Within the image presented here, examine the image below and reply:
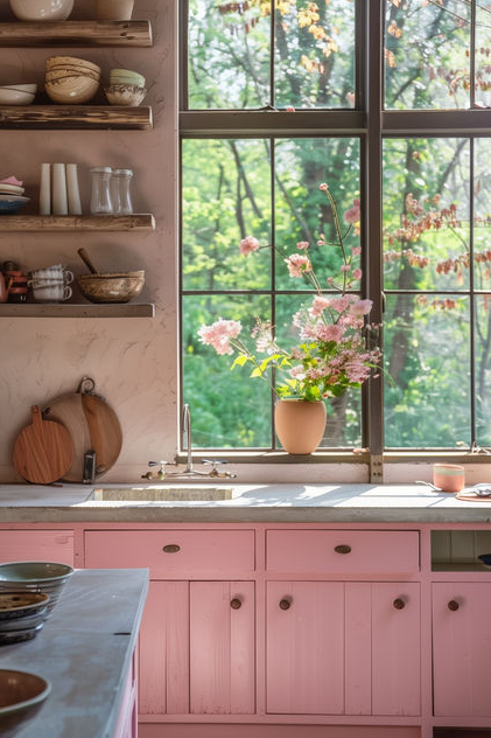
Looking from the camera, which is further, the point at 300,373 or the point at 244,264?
the point at 244,264

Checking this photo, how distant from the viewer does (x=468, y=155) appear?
425 cm

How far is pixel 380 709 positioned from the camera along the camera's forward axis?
3.53 metres

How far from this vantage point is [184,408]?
407 cm

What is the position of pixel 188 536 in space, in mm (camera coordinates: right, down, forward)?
(-209, 611, 3540)

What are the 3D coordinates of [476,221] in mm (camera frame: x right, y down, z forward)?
(1069, -683, 4465)

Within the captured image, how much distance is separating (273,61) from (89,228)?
1129 mm

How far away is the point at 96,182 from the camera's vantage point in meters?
3.98

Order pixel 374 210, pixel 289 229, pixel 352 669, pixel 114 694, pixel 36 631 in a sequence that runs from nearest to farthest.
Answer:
1. pixel 114 694
2. pixel 36 631
3. pixel 352 669
4. pixel 374 210
5. pixel 289 229

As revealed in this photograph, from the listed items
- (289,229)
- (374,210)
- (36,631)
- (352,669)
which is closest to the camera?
(36,631)

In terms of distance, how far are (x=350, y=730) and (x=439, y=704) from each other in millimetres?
341

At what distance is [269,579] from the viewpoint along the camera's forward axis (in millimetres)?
3538

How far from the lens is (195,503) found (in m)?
3.57

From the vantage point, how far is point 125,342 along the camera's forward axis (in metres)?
4.13

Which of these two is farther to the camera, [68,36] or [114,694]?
[68,36]

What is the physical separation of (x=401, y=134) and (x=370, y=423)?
4.16 ft

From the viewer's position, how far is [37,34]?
3.91 meters

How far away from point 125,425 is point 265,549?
0.93 meters

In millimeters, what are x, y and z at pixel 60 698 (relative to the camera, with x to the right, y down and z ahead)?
(-305, 542, 1600)

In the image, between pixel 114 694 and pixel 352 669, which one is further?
pixel 352 669

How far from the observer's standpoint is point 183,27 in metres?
4.27

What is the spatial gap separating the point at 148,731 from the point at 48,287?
1753 millimetres

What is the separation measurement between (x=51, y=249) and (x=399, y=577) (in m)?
1.97
